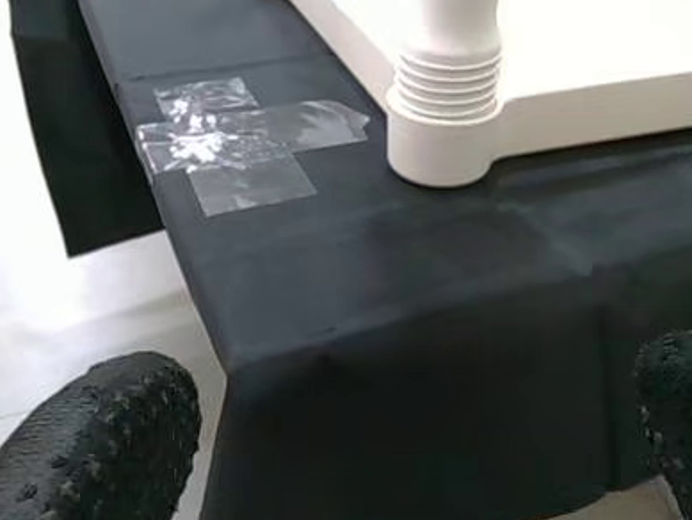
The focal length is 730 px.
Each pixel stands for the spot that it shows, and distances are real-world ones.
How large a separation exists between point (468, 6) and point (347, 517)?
8.06 inches

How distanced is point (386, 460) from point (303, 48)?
0.288 meters

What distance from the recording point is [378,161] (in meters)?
0.346

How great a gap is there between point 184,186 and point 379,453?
153mm

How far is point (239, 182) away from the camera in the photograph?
13.19 inches

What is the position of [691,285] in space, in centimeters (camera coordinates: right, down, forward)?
(13.3, 1.0, 27.4)

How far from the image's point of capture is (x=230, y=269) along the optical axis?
28.4 cm

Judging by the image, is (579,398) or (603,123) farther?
(603,123)

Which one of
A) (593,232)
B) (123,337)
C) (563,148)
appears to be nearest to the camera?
(593,232)

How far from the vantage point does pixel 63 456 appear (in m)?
0.070

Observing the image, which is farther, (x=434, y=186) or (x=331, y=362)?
(x=434, y=186)

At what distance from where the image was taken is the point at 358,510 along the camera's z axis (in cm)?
27.2

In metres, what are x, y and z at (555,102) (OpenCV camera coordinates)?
(0.095, -0.071, 0.330)

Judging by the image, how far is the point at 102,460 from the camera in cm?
7.2

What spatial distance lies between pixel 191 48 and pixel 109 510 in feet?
1.417

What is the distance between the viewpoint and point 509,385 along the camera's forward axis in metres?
0.267

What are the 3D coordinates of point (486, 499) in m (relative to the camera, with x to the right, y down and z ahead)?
(0.057, 0.098, 0.287)

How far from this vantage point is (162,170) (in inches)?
13.68

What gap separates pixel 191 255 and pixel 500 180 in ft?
0.461

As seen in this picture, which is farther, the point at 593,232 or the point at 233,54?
the point at 233,54

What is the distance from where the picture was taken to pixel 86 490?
68mm

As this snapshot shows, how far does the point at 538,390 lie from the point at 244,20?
1.136ft

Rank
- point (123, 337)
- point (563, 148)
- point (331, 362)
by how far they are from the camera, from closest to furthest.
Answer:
point (331, 362) → point (563, 148) → point (123, 337)
